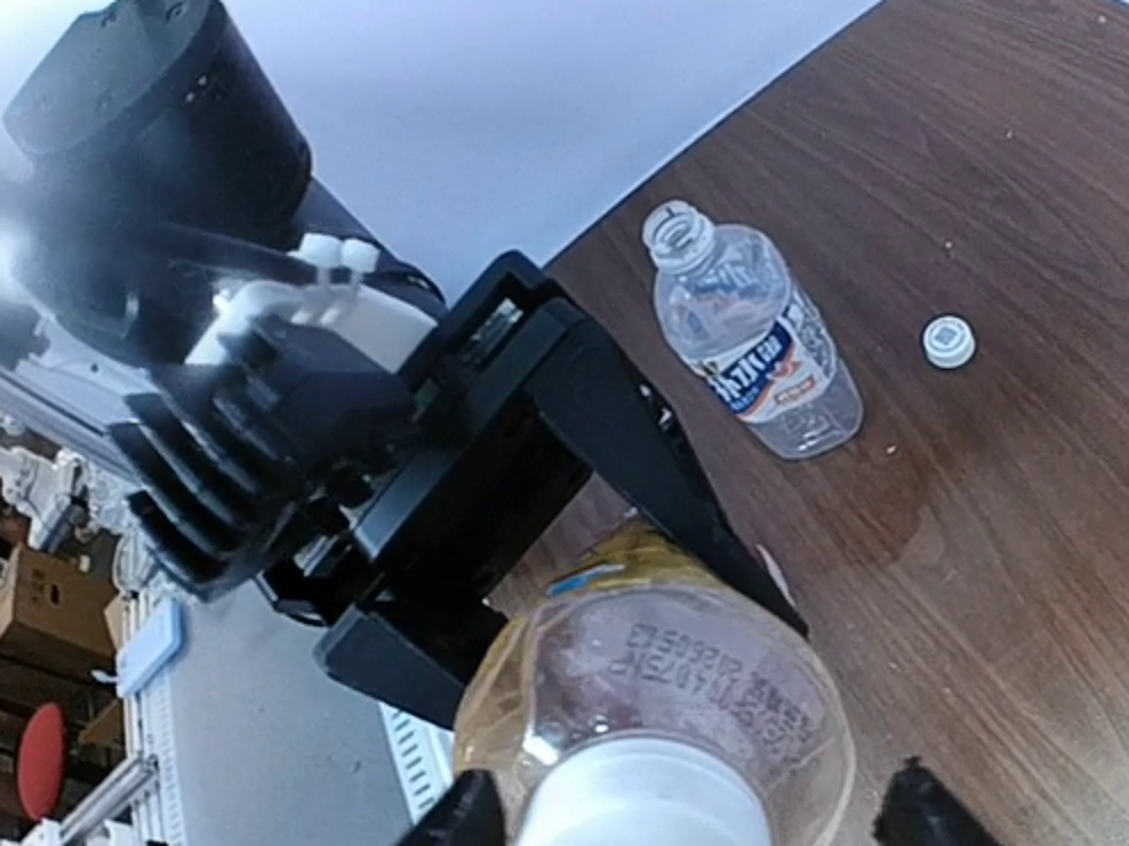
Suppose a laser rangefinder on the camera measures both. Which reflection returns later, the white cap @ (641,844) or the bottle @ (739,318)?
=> the bottle
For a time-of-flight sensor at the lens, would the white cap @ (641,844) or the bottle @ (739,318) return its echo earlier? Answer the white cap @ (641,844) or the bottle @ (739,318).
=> the white cap
